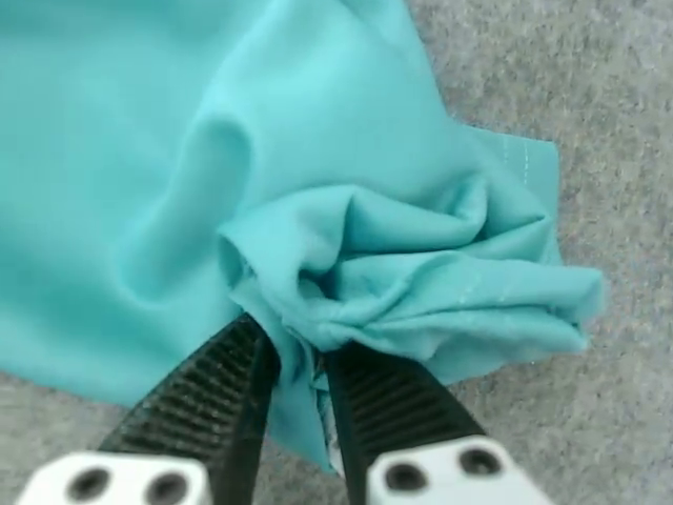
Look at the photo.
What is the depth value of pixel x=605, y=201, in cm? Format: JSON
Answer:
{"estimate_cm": 15.3}
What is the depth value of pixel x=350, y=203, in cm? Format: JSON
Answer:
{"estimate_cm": 11.7}
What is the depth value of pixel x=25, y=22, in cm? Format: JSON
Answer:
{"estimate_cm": 11.4}
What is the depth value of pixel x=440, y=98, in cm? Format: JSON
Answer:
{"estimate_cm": 12.5}
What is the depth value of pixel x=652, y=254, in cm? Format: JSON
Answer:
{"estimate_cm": 15.8}
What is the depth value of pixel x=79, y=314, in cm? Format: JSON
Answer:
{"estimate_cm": 12.0}
